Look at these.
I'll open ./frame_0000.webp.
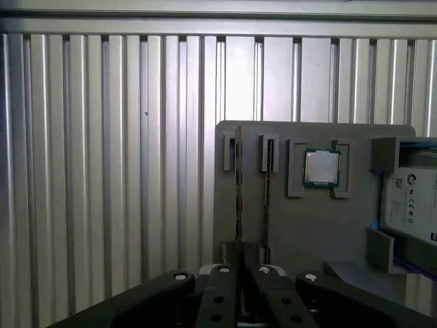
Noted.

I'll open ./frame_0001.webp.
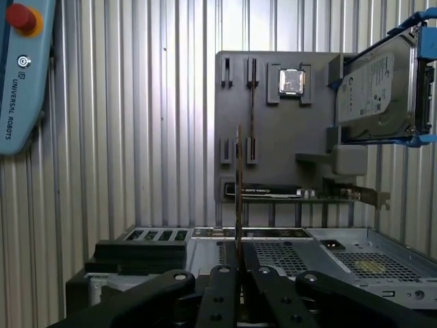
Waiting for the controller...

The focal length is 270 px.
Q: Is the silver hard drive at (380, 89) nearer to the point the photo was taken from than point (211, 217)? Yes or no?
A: Yes
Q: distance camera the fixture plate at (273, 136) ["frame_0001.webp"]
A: 38.3 cm
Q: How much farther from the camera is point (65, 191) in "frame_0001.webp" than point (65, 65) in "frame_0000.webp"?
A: 11.3 cm
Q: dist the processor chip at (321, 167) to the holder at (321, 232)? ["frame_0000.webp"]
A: 7.0 cm
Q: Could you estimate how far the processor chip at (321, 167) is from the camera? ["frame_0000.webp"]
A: 26.6 cm
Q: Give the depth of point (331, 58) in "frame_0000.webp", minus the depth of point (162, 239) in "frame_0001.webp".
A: -5.9 cm
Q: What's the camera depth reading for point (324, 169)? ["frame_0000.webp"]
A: 26.6 cm
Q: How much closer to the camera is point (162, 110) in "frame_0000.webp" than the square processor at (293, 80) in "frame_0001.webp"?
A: 8.8 cm
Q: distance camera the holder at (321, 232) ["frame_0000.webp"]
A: 28.1 cm
